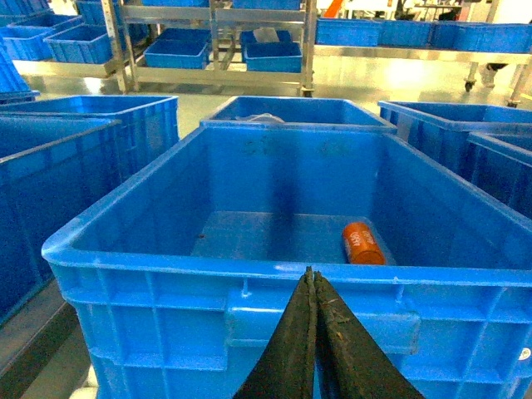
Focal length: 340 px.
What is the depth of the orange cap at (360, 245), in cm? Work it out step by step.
True size ≈ 4.3 cm
Edges: (345, 251), (375, 241)
Size in the image = √((375 − 345)² + (251 − 241)²) = 32 px
Distance = focal length × true size / size in the image = 340 × 4.3 / 32 = 45.7 cm
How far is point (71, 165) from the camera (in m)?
0.459
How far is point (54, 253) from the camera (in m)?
0.183
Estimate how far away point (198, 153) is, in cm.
50.5
